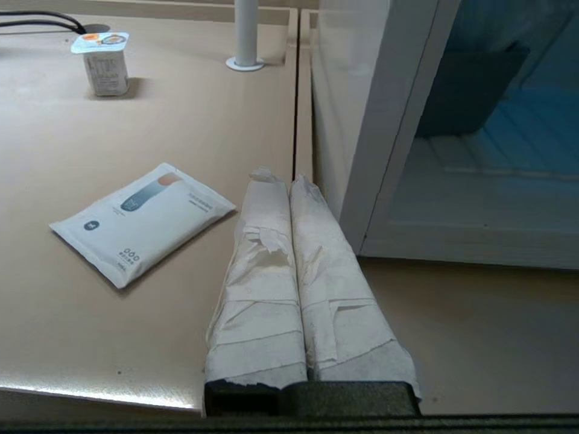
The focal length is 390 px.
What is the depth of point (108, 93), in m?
0.503
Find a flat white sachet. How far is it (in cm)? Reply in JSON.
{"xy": [143, 220], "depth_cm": 32.8}
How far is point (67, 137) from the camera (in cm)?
42.9
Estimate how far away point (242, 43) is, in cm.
55.7
